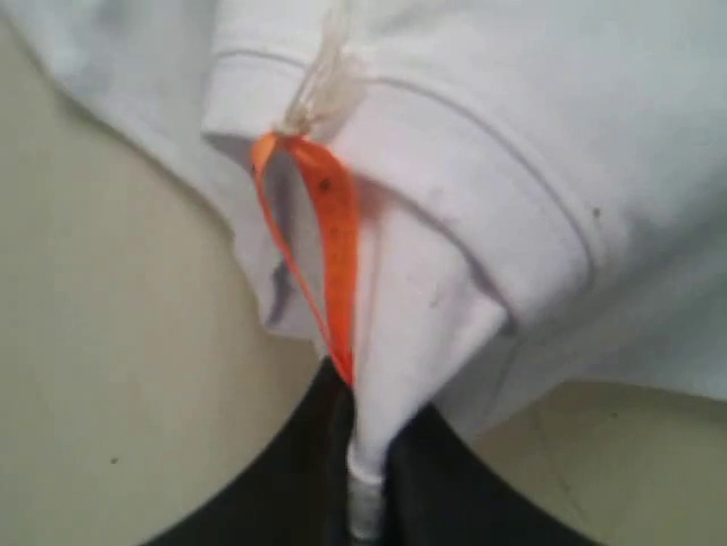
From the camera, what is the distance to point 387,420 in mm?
88

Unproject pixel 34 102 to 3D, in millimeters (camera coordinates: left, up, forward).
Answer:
(161, 71, 278)

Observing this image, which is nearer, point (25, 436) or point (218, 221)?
point (218, 221)

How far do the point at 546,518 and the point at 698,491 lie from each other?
21.0 cm

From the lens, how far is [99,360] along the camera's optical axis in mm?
308

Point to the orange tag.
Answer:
[324, 239]

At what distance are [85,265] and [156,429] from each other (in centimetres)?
9.6

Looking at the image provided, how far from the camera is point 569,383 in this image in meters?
0.231

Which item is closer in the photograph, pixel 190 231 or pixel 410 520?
pixel 410 520

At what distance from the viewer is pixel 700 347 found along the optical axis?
208 mm

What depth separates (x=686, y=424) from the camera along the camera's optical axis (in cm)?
22.1

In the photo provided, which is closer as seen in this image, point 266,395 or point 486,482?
point 486,482

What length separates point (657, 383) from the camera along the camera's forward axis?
21.6 cm

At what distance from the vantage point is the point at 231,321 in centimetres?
27.5

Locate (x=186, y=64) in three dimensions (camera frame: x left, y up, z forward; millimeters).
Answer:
(77, 81, 249)

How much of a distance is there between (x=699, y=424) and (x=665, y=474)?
26 millimetres

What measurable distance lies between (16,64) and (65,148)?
46 millimetres

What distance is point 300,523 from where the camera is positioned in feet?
0.202
